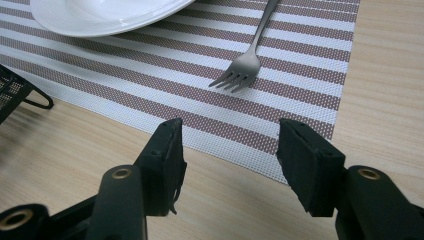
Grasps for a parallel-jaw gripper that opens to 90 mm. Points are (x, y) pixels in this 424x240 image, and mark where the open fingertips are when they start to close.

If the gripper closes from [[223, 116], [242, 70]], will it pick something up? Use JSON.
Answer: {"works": true}

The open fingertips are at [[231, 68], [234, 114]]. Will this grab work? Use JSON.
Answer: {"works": true}

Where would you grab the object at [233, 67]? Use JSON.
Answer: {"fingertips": [[196, 69], [261, 121]]}

